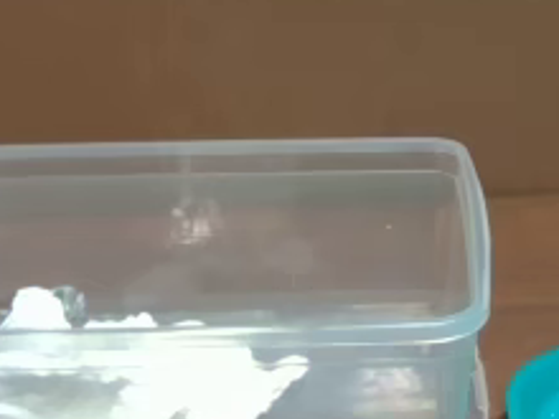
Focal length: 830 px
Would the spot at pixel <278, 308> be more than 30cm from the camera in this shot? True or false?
True.
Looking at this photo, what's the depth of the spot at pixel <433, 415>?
Around 28.9cm.
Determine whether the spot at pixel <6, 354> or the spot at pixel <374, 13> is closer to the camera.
The spot at pixel <6, 354>.
